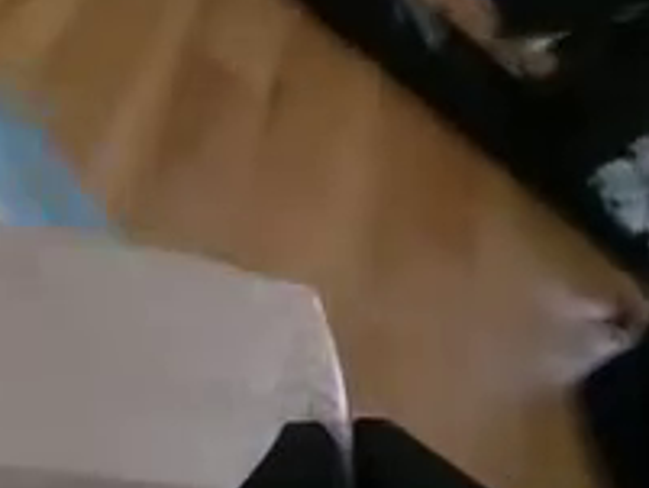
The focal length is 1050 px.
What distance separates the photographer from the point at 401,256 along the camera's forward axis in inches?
18.09

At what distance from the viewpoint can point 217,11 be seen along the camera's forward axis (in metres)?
0.474

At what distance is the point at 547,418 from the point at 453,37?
229 mm

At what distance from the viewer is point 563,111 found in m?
0.591

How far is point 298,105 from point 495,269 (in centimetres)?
12.6

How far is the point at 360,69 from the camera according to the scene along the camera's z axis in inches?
21.05

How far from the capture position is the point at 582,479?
17.81 inches

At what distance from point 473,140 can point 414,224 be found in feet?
0.369

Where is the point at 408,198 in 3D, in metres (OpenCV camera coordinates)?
(0.038, -0.021, 0.493)

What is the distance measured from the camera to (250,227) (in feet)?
1.300

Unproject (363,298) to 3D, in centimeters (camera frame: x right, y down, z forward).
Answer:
(1.4, 2.2, 42.0)

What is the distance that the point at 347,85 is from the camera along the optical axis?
517 millimetres

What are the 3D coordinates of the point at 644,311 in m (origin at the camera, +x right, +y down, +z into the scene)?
(0.179, 0.039, 0.602)

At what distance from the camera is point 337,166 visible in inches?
18.30

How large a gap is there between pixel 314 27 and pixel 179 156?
0.539 ft

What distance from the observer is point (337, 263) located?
421 millimetres
